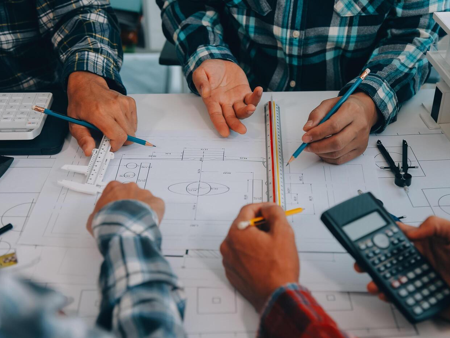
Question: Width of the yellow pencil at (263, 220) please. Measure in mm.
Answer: About 7 mm.

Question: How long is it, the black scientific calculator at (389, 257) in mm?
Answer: About 164 mm.

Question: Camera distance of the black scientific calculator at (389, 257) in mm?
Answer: About 723 mm.

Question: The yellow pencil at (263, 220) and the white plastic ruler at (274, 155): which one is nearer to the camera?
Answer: The yellow pencil.

